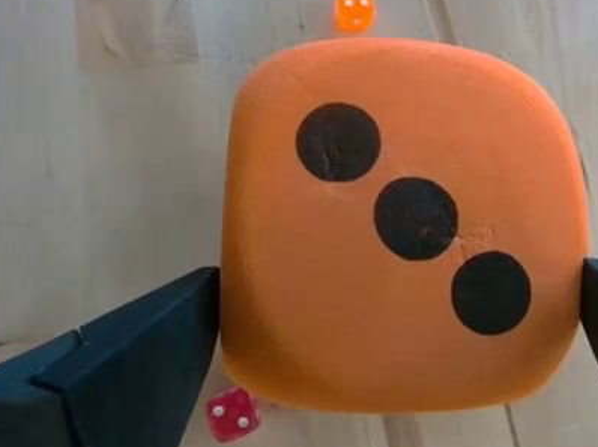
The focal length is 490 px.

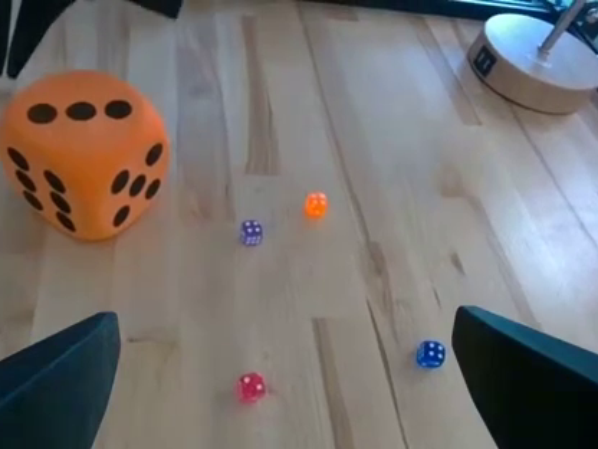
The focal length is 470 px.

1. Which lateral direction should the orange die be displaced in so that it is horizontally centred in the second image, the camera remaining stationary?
Right.
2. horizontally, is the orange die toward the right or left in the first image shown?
Right.
